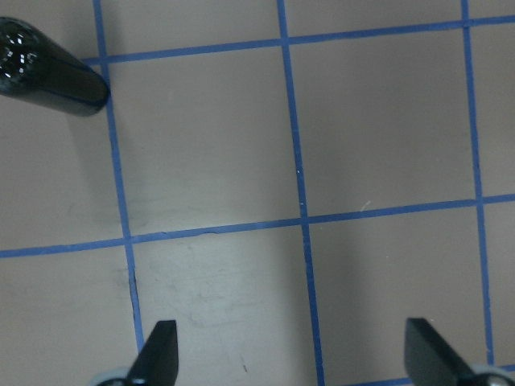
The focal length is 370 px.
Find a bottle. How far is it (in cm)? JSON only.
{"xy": [40, 74], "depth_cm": 34.3}
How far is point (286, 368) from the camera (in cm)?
51.6
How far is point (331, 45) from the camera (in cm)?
49.5
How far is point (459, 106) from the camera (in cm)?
50.2
